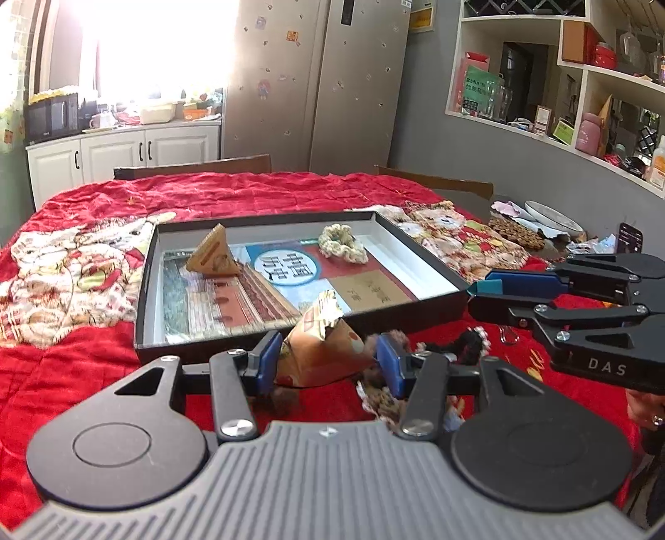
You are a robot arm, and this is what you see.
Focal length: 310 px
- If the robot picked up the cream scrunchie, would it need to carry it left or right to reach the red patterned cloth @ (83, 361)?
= left
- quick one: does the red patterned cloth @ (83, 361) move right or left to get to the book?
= right
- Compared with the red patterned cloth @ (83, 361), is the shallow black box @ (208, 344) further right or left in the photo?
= right
